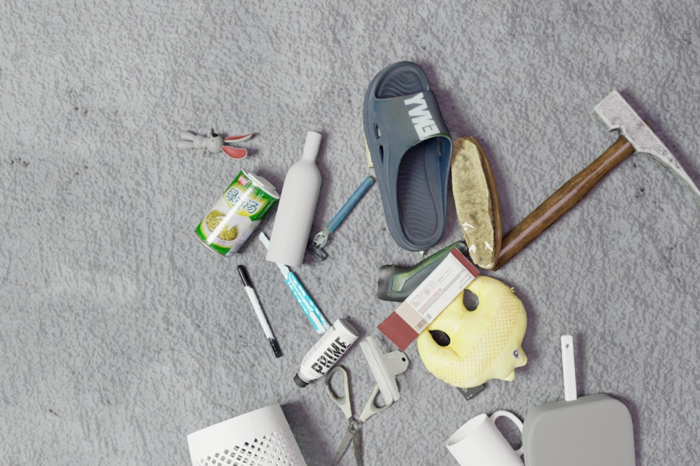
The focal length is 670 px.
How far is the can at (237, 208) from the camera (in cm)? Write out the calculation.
Opposite edges: (264, 178), (209, 248)
Physical size parallel to the image plane ≈ 13.1 cm
Apparent size = √((264 - 209)² + (248 - 178)²) = 89 px
Depth = focal length · physical size / apparent size = 670 · 13.1 / 89 = 98.6 cm
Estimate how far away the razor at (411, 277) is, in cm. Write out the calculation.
Opposite edges: (377, 287), (468, 257)
Physical size parallel to the image plane ≈ 13.8 cm
Apparent size = √((468 - 377)² + (287 - 257)²) = 96 px
Depth = focal length · physical size / apparent size = 670 · 13.8 / 96 = 96.3 cm
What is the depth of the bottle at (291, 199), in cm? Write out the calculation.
Opposite edges: (314, 131), (283, 264)
Physical size parallel to the image plane ≈ 19.8 cm
Apparent size = √((314 - 283)² + (264 - 131)²) = 137 px
Depth = focal length · physical size / apparent size = 670 · 19.8 / 137 = 96.8 cm
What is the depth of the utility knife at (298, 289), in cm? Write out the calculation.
Opposite edges: (259, 233), (326, 332)
Physical size parallel to the image plane ≈ 17.8 cm
Apparent size = √((326 - 259)² + (332 - 233)²) = 120 px
Depth = focal length · physical size / apparent size = 670 · 17.8 / 120 = 99.4 cm
